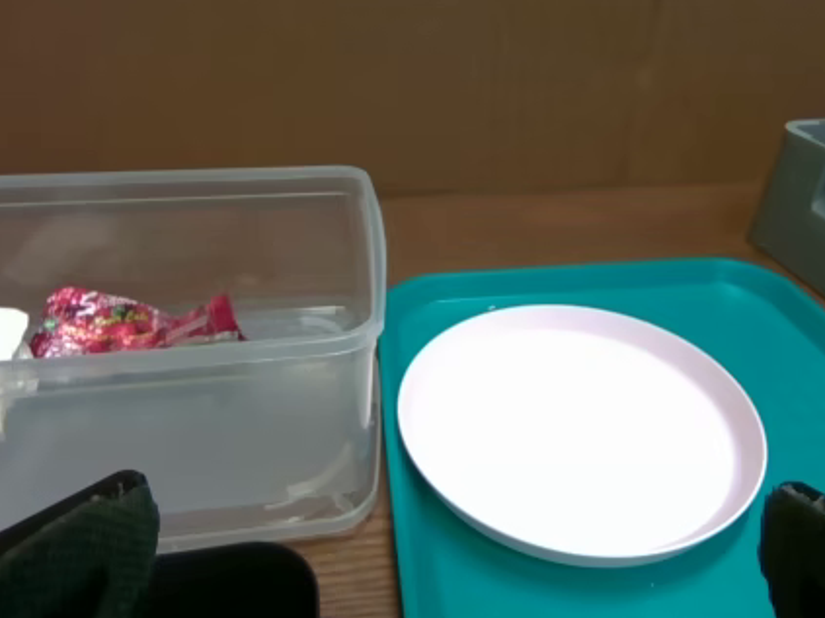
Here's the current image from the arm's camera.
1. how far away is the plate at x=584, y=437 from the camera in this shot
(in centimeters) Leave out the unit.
33.4
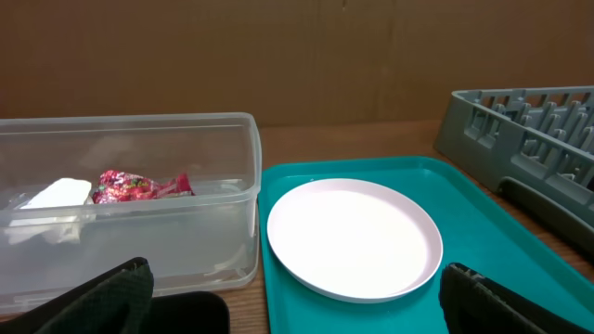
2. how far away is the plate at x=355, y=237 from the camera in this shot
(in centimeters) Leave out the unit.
34.0
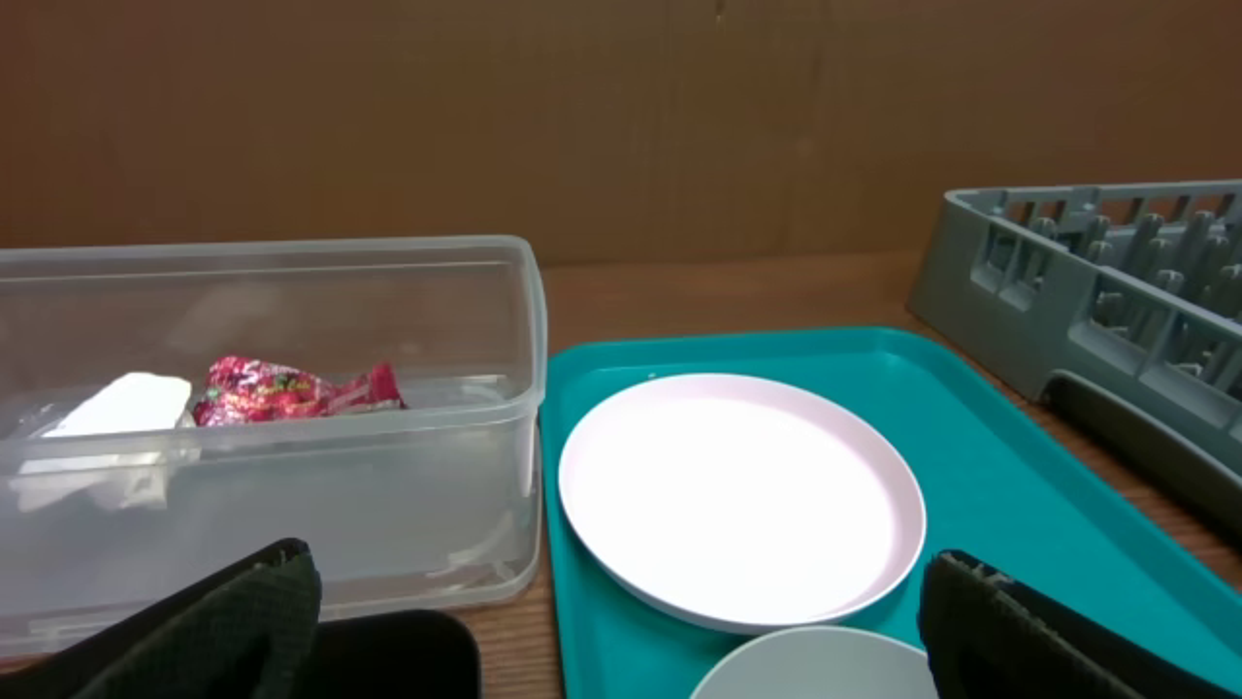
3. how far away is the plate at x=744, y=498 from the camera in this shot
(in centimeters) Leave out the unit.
33.8
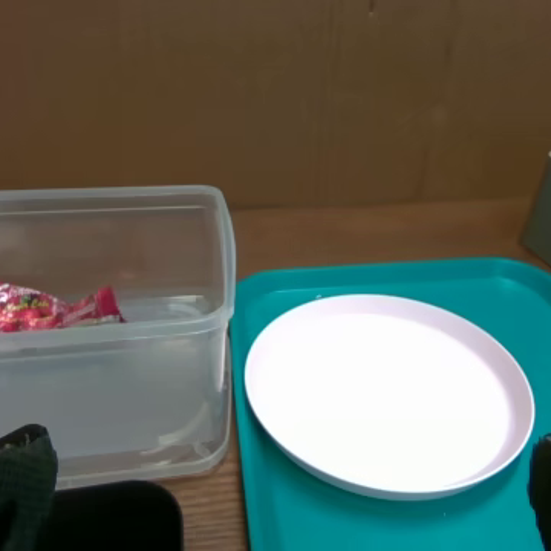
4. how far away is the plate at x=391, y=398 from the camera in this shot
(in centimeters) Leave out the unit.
33.4
